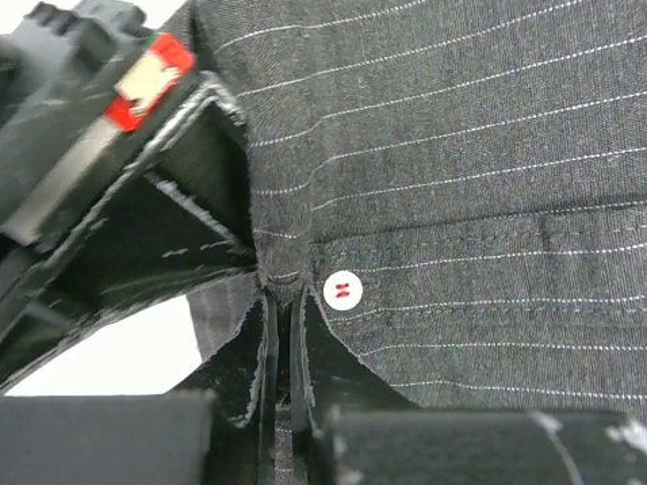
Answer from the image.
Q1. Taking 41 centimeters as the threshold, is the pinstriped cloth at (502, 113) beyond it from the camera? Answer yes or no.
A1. no

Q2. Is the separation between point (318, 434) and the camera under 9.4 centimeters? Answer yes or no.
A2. yes

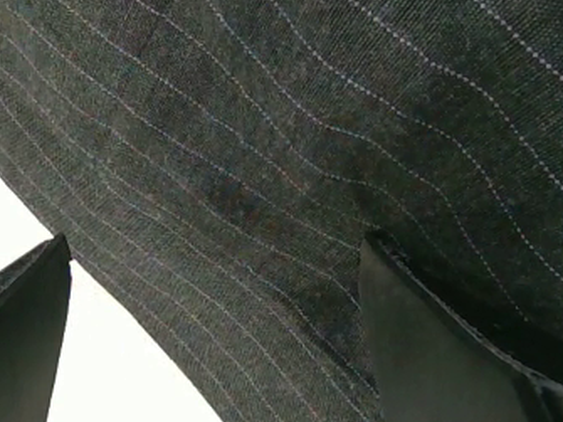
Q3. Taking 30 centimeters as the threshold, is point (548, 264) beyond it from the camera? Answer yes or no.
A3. no

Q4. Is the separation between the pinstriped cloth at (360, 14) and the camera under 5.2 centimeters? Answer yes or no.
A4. no

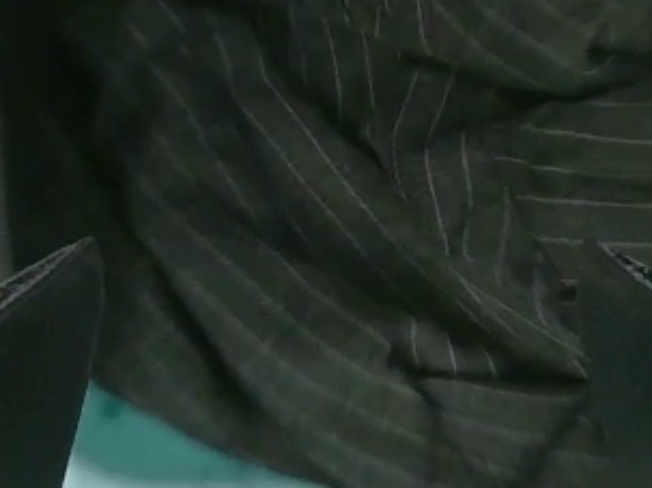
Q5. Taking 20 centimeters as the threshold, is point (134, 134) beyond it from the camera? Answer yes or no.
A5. yes

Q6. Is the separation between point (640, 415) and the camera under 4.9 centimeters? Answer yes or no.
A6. no

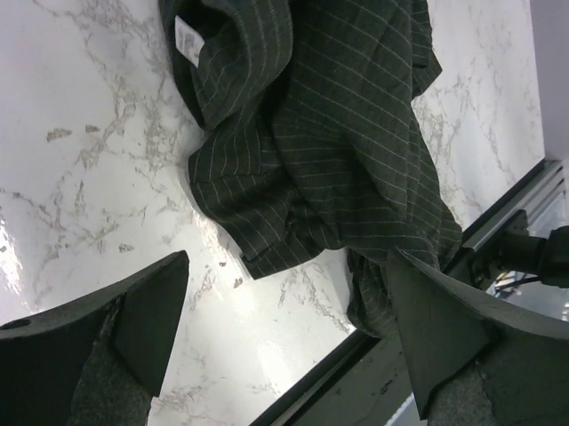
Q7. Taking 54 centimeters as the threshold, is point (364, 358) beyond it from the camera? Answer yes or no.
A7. no

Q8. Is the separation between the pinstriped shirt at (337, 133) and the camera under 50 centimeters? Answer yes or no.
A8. yes

